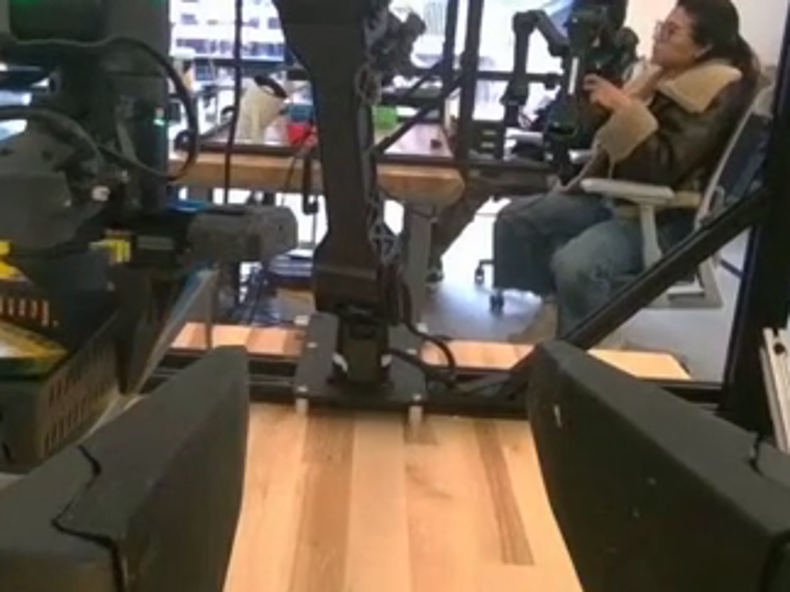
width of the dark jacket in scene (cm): 28
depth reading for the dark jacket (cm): 225
